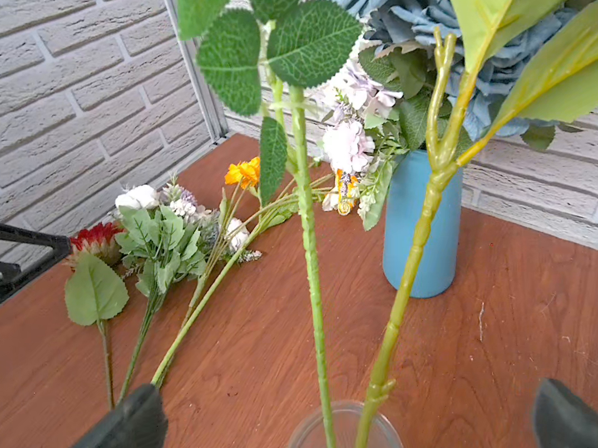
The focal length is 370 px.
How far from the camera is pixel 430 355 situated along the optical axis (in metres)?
0.441

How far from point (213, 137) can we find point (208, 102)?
0.083m

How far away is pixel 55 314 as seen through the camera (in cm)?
59.4

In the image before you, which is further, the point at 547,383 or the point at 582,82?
the point at 582,82

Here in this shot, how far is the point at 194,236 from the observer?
0.561 metres

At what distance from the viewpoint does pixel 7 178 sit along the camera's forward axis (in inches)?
25.49

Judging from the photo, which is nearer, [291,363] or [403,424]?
[403,424]

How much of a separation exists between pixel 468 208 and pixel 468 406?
0.325 metres

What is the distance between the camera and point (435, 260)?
0.441m

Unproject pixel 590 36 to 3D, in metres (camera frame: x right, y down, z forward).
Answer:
(0.115, -0.069, 0.129)

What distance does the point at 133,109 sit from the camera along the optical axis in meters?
0.765

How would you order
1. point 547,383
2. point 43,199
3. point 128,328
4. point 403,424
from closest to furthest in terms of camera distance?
point 547,383 → point 403,424 → point 128,328 → point 43,199

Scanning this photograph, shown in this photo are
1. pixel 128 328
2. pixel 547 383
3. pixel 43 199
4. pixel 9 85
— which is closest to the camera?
pixel 547 383

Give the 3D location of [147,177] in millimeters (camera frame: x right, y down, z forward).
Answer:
(-314, -98, 839)

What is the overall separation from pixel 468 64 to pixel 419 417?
36.7 centimetres

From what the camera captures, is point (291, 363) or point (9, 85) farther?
point (9, 85)

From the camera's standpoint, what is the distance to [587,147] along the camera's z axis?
1.475ft

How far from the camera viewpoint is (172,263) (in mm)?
542

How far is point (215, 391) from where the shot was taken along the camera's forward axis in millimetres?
467

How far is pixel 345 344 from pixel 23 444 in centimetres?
36.2

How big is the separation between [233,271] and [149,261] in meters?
0.117

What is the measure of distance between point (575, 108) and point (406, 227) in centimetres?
27.9

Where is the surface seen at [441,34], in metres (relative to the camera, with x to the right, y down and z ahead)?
(0.075, -0.093, 0.181)
